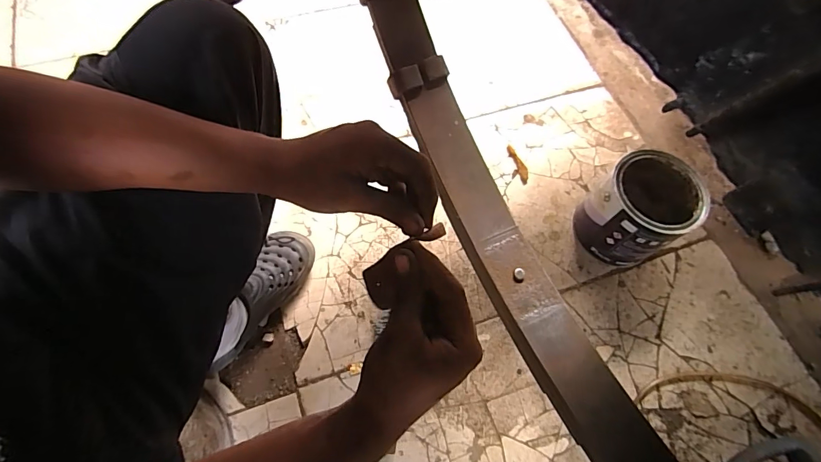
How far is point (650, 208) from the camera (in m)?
0.645
